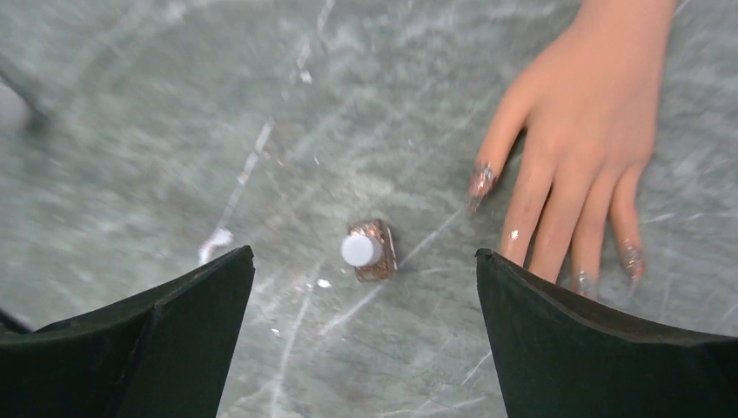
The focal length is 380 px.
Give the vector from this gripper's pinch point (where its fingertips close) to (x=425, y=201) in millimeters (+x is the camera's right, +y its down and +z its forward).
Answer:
(37, -22, 94)

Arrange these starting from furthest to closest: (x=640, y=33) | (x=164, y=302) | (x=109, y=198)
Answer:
(x=109, y=198), (x=640, y=33), (x=164, y=302)

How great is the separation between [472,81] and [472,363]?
0.18 metres

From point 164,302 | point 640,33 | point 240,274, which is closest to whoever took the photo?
point 164,302

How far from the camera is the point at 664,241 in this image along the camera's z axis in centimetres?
21.9

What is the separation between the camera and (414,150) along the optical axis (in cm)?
24.8

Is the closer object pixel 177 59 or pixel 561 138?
pixel 561 138

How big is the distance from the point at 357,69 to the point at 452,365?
203mm

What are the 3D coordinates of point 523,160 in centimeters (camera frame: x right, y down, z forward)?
(8.5, -2.7, 21.6)

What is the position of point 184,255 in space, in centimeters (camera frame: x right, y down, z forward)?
(-13.6, 3.4, 26.7)

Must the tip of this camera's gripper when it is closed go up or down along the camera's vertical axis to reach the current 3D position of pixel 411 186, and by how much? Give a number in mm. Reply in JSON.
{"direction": "up", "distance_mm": 32}

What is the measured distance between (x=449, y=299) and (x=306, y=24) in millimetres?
213

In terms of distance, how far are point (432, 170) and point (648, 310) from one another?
151 millimetres

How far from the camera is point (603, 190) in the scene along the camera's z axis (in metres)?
0.20

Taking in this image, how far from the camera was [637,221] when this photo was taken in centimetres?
21.0

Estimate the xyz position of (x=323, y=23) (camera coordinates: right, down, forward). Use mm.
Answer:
(-37, -130, 266)

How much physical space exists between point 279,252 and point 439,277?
0.11m

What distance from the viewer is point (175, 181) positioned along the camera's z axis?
273 mm

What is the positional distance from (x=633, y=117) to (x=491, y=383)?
6.73 inches

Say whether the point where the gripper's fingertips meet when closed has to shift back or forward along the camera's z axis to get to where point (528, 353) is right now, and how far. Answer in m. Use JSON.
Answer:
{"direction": "back", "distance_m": 0.054}

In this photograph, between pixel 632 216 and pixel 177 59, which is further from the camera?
pixel 177 59

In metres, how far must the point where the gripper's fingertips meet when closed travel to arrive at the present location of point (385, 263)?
0.06

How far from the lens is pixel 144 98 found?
0.930ft

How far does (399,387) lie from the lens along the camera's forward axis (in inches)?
9.27

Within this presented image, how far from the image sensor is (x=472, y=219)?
238 millimetres

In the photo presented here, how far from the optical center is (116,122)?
0.936 ft

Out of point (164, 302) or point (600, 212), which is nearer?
point (164, 302)
